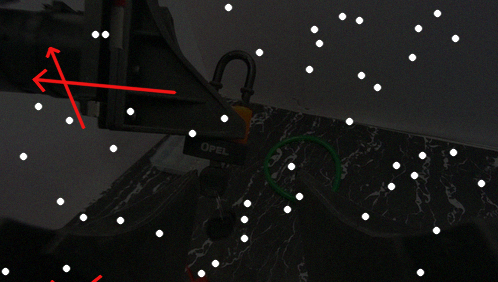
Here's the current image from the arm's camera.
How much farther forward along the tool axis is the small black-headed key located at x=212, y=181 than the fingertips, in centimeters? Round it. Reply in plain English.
Around 2cm to go.
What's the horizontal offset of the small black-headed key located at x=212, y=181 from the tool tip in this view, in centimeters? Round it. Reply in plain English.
From here, 2cm left.
